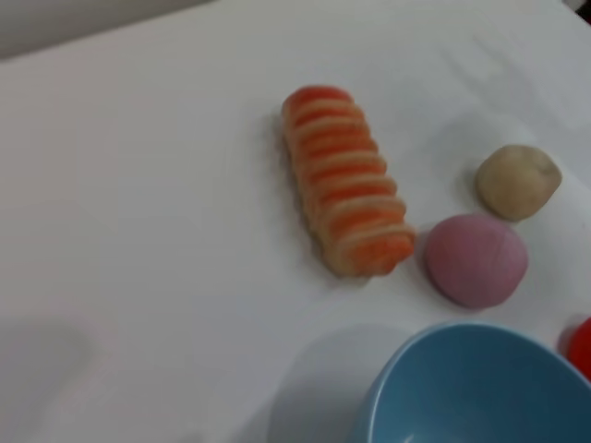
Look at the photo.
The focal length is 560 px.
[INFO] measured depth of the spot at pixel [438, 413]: 300mm
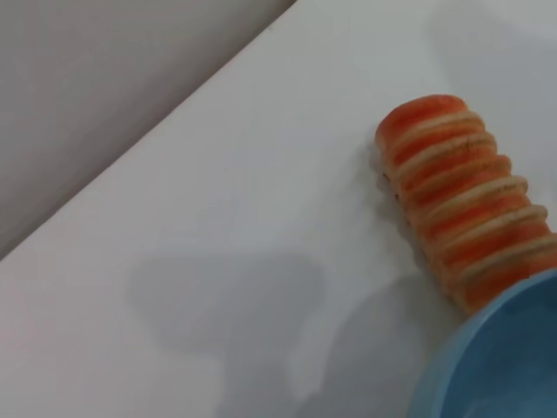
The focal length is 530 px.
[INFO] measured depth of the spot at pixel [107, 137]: 349mm
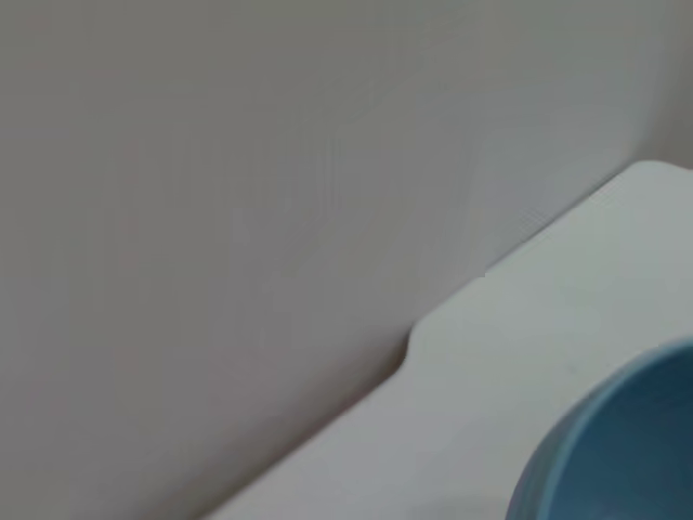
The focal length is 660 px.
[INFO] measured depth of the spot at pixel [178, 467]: 345mm
